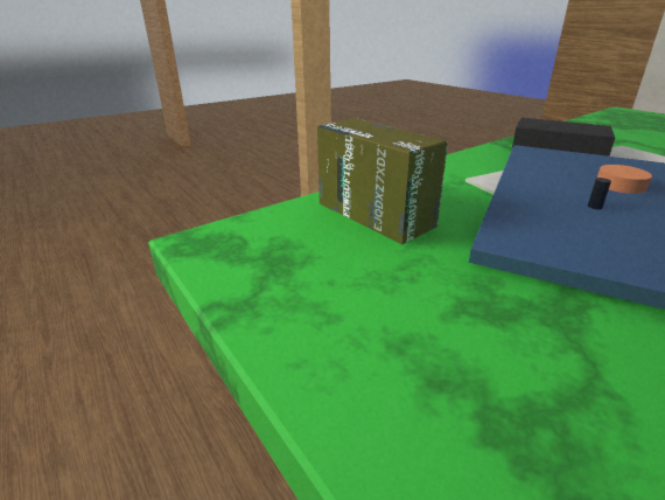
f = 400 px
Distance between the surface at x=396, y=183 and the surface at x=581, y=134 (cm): 23.3
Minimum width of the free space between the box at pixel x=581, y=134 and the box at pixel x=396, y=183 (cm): 17.9
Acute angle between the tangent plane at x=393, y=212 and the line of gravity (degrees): 0
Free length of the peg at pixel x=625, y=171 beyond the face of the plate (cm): 1.0
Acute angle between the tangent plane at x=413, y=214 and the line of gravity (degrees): 0
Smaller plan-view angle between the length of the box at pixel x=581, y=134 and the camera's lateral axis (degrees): 28
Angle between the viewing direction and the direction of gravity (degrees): 59
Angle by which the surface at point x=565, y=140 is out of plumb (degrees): 0
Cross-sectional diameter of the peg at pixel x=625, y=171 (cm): 3.0
